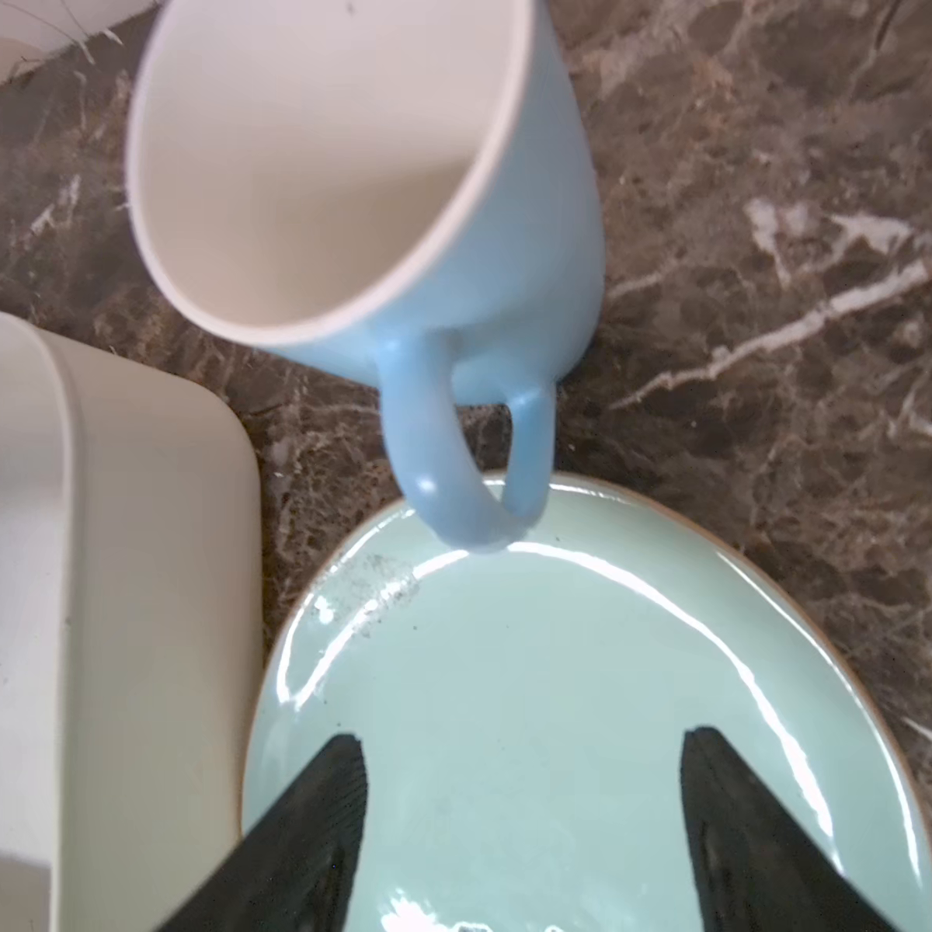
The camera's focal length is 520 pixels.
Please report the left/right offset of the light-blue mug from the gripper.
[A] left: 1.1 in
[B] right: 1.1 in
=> A
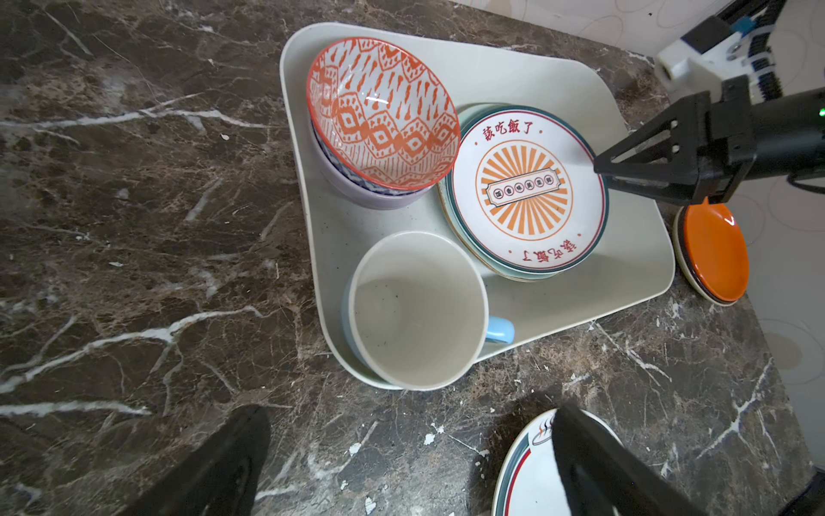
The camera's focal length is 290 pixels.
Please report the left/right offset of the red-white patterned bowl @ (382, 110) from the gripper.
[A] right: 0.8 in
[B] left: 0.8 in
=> B
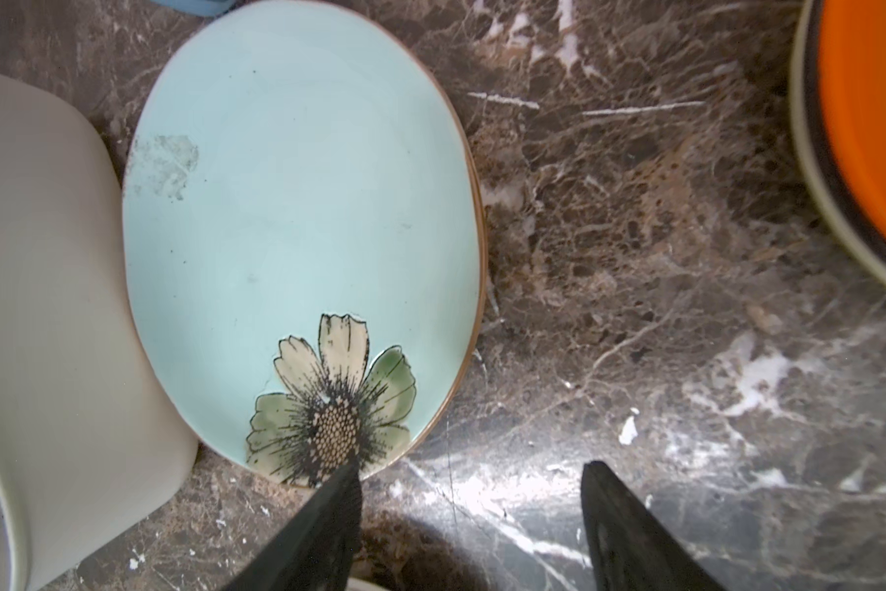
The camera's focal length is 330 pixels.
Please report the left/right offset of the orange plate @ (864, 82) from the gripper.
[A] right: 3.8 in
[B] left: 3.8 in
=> A
